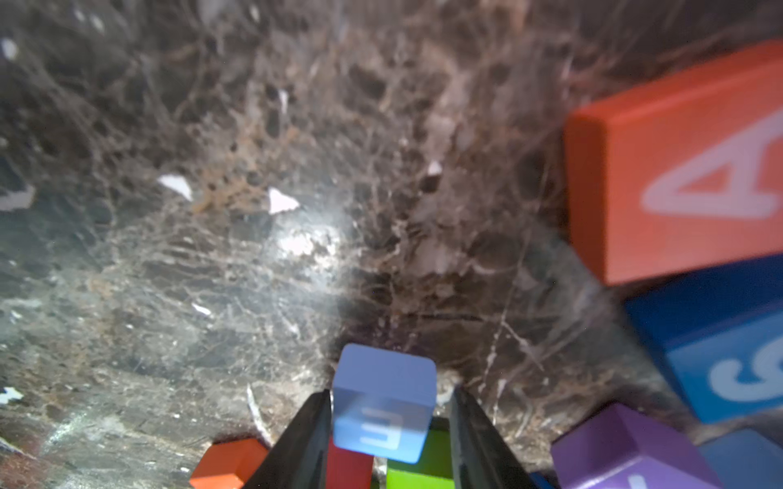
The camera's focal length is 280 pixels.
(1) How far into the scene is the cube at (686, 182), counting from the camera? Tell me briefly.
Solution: The camera is 1.7 in from the cube at (686, 182).
